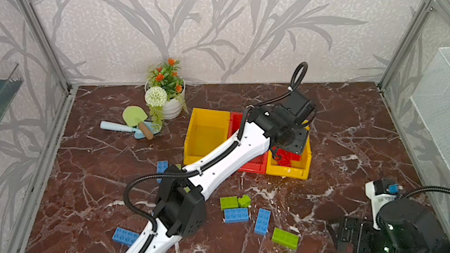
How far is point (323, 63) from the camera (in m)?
1.21
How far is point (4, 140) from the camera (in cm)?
92.9
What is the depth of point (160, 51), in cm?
116.2
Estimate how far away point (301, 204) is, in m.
0.94
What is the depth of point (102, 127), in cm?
109.4
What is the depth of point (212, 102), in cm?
118.5
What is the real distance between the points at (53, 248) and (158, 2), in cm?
74.4
